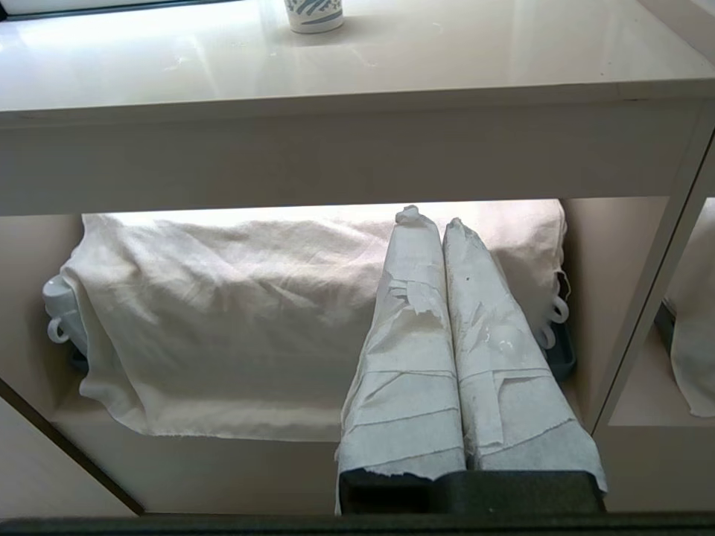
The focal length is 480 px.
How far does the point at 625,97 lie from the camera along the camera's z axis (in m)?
0.332

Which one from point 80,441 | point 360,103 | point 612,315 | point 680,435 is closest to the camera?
point 360,103

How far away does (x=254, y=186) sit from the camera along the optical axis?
43.2 cm

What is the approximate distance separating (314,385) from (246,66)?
46.5cm

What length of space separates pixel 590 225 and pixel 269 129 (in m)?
0.426

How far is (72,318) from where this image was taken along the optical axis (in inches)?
29.42

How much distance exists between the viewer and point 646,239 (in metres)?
0.441

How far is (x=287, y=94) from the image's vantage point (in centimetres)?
36.6

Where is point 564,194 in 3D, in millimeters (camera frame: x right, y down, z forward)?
(177, -63, 402)

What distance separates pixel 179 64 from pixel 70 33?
0.211 meters

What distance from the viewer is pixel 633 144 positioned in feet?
1.183

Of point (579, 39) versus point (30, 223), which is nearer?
point (579, 39)

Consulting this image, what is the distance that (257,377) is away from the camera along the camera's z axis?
0.748 m

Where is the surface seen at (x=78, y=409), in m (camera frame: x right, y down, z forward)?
(-0.434, 0.222, 0.793)

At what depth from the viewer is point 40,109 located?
395 millimetres

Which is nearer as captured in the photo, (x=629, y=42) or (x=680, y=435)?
(x=629, y=42)

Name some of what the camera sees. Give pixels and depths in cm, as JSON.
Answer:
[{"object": "cloth", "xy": [233, 298], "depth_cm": 71.1}]

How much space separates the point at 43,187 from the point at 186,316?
1.027 ft
